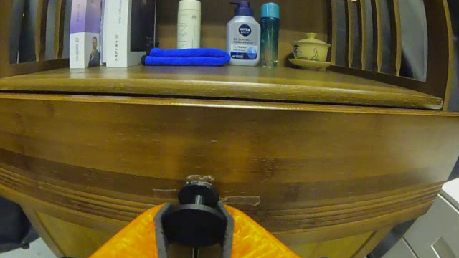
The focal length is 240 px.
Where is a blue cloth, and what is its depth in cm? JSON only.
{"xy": [189, 56], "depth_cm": 35.8}
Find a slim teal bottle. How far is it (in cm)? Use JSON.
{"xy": [269, 9], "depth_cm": 38.2}
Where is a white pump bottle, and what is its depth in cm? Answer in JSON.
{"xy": [189, 6], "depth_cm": 38.4}
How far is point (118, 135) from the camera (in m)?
0.165
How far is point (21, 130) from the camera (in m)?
0.172
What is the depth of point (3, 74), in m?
0.217
